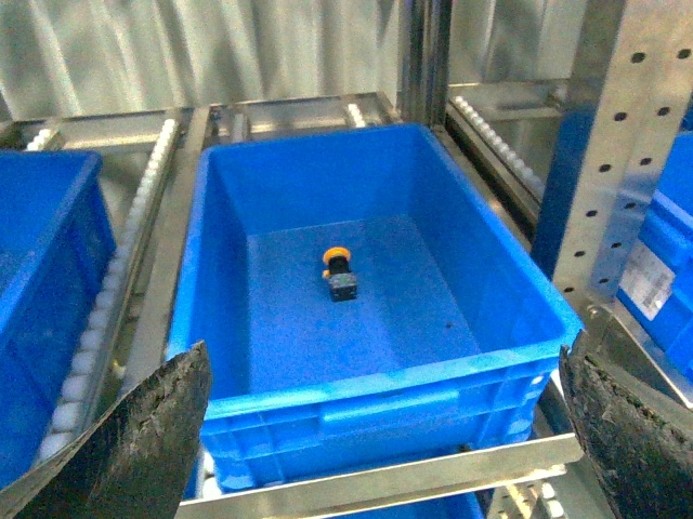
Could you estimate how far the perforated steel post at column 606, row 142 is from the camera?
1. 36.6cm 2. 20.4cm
1.
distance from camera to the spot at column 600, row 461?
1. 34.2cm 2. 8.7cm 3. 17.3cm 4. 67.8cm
2.
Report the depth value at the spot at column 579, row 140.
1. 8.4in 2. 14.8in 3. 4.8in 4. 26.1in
2.
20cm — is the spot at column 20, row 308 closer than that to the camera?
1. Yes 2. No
2.
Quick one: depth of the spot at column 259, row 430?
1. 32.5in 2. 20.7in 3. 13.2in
3.
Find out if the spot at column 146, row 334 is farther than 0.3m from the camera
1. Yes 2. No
1.
